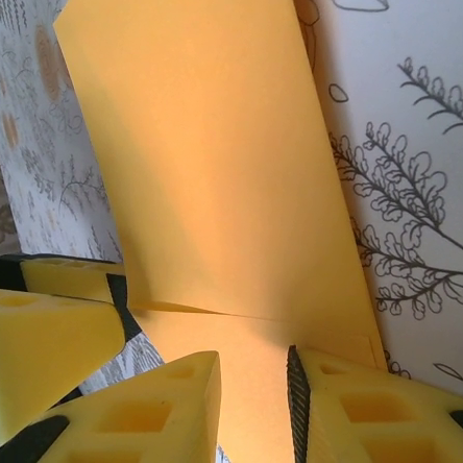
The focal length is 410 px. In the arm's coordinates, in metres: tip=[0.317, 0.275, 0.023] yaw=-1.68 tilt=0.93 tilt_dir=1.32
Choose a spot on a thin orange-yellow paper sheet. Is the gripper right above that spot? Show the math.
Thin orange-yellow paper sheet: at (185, 55)
Where the gripper would land: (280, 355)
Offset right in the picture ≈ -0.029 m
Offset up in the picture ≈ 0.067 m
Picture right, in the arm's axes = (cos(yaw), sin(yaw)) = (cos(-1.68), sin(-1.68)) = (-0.109, -0.994)
Picture up, in the arm's axes = (-sin(yaw), cos(yaw)) = (0.994, -0.109)
Move = offset right * picture right + offset up * picture up = -0.029 * (-0.109, -0.994) + 0.067 * (0.994, -0.109) = (0.070, 0.022) m
Target = tip + move = (0.317, 0.275) + (0.070, 0.022) = (0.387, 0.297) m
Length of the move = sqrt(0.070^2 + 0.022^2) = 0.073 m
Lined up (within 0.02 m)? 0.073 >= 0.02, so no
